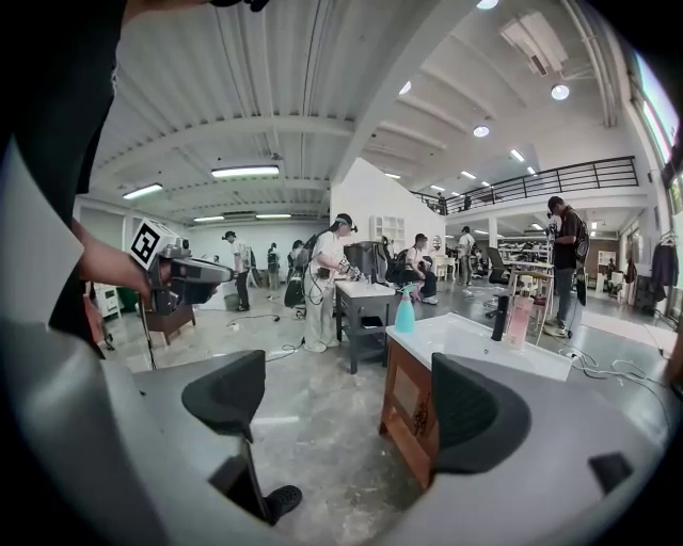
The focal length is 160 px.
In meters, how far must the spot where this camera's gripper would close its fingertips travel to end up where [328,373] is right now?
1.616

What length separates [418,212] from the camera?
477.4cm

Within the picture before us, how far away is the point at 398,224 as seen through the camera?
4.478m

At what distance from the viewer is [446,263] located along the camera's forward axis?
5.106m

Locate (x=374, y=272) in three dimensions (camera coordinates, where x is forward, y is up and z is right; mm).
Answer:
(1723, 29, 319)

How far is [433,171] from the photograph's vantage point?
709.6 centimetres

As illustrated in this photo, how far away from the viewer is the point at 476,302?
251.8 cm

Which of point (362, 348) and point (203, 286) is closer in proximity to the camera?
point (203, 286)

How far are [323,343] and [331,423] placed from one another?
3.545 feet

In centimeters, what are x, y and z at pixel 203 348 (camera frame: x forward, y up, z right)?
(163.2, -97.6, -188.4)

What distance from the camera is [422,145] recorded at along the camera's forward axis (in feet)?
19.469

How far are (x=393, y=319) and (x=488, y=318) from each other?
1577 mm

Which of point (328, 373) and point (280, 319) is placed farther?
point (280, 319)

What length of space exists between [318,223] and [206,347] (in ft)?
16.926

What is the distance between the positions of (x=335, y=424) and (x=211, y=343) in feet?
6.557

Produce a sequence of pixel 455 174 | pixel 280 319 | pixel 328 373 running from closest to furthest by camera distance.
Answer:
pixel 328 373 < pixel 280 319 < pixel 455 174

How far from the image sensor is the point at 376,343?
1.622 meters

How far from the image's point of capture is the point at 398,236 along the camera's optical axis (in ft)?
14.838

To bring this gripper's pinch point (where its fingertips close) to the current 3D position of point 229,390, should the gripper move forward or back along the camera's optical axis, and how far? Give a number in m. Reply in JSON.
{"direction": "back", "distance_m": 0.045}

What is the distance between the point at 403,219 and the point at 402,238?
595mm

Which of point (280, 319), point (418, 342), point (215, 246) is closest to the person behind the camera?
point (418, 342)

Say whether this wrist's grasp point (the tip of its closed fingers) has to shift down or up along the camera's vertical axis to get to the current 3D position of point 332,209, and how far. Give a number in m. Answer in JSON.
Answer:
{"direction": "up", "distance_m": 1.503}

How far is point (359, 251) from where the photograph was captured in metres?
3.095

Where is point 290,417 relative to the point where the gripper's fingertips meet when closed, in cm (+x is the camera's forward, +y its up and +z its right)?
(80.3, -97.9, -38.2)

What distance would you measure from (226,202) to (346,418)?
19.803 ft

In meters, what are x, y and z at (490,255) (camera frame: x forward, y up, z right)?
(2.228, 0.344, 2.529)
